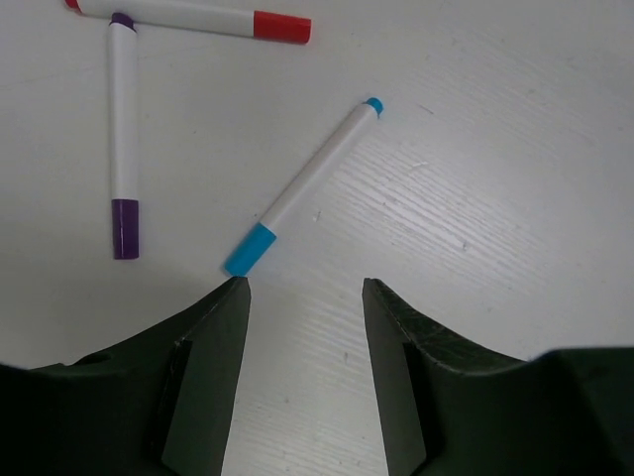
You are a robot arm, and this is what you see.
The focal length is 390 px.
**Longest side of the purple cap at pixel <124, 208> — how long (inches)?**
Roughly 1.2in.

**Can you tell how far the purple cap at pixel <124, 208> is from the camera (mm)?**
Roughly 191mm.

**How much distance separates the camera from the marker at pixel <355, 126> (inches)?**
Roughly 8.3in.

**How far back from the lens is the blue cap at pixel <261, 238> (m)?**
Roughly 0.199m.

